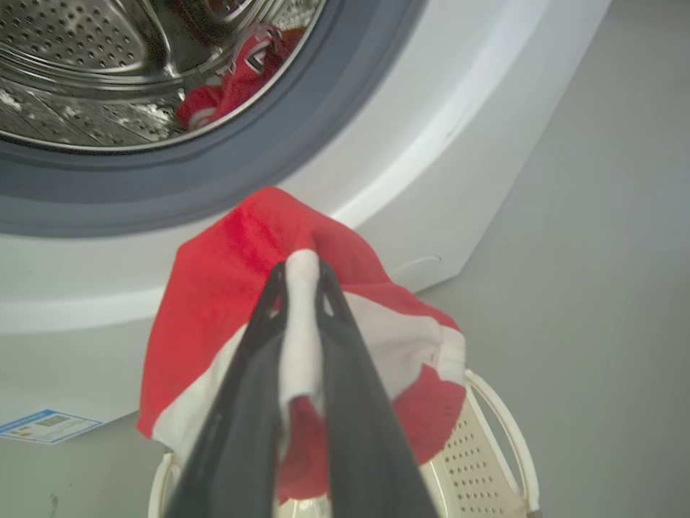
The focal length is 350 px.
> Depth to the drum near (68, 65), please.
Approximately 17.9 inches.
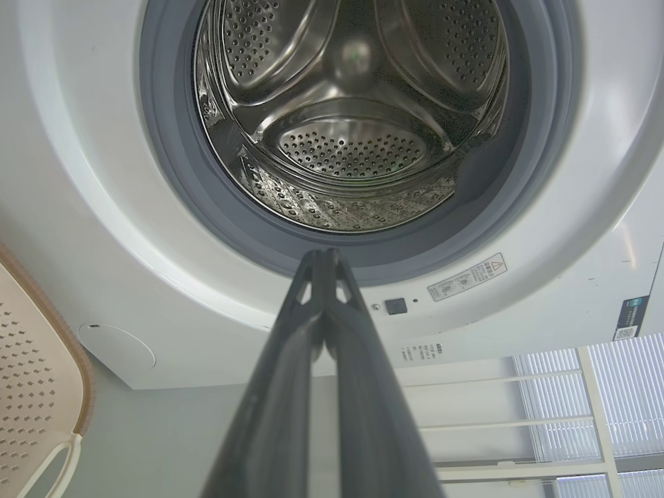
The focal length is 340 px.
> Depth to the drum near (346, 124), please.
Approximately 26.7 inches.
